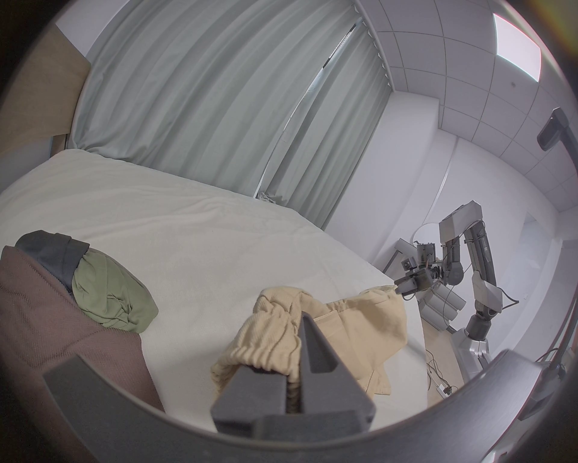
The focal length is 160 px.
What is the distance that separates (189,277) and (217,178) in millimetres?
1005

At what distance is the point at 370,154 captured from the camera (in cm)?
199.1

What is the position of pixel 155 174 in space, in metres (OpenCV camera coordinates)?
(-0.720, -0.307, 0.655)

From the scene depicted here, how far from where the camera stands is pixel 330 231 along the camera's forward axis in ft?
7.517

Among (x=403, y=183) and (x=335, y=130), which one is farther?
(x=403, y=183)

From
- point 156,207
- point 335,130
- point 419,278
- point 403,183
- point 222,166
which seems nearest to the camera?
point 419,278

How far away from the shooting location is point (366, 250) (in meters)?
2.087

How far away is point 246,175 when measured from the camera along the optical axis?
121.4 cm

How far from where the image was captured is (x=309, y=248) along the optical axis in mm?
767

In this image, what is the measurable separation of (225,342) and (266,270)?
0.237 m

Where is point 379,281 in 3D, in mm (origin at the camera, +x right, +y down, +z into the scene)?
(521, 286, 796)

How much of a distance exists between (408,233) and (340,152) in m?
1.586

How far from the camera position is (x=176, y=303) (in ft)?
0.663

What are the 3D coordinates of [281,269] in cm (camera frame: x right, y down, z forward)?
(-2.2, 11.2, 46.2)

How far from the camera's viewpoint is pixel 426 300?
1.666 meters

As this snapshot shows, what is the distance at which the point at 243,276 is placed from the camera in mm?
351

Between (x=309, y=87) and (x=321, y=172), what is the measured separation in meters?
0.921

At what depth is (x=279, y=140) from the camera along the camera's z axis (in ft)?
3.957

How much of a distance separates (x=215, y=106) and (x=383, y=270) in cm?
273.9

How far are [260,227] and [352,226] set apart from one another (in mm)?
1787

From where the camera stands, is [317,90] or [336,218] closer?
[317,90]

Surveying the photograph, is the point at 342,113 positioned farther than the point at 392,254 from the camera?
No

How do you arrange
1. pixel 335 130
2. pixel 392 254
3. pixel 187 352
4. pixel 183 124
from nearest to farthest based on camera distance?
pixel 187 352, pixel 183 124, pixel 335 130, pixel 392 254
